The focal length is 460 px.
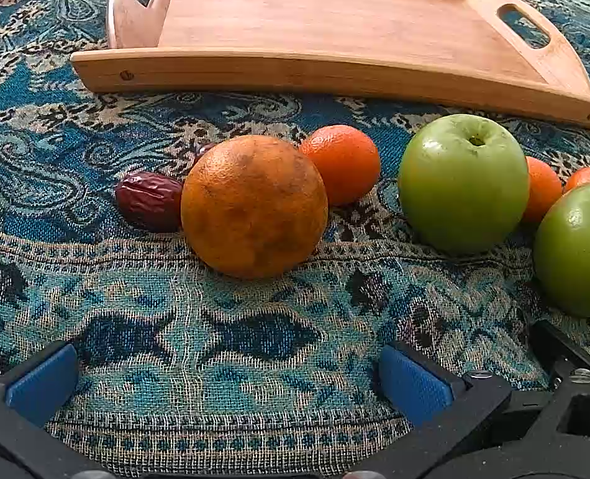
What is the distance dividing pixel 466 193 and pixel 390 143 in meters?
0.08

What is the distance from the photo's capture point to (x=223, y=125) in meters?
0.23

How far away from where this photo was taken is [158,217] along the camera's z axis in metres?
0.17

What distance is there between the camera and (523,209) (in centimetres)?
17.9

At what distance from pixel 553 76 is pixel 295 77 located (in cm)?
22.7

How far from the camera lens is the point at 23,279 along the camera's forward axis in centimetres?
15.0

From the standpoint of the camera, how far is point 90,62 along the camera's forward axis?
0.732ft

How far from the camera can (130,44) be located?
0.24 metres

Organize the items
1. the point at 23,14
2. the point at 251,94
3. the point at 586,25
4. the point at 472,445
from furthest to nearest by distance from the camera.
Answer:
1. the point at 586,25
2. the point at 23,14
3. the point at 251,94
4. the point at 472,445

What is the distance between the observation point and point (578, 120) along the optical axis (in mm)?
288

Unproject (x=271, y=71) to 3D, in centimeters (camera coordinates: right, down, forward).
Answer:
(-1.1, -9.2, 24.4)

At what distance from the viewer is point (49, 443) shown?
65mm

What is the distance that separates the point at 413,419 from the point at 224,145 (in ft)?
0.34

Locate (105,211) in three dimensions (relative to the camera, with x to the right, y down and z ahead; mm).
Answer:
(-76, -12, 177)

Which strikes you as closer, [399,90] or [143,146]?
[143,146]

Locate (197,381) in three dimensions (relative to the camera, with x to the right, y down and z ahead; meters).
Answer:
(-0.030, 0.045, 0.138)

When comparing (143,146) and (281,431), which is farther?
(143,146)

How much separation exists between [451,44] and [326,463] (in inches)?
12.73

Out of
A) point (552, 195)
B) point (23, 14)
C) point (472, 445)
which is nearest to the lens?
point (472, 445)

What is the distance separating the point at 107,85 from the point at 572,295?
10.10 inches

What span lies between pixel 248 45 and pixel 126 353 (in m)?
0.22

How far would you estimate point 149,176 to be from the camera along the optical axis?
17.3cm
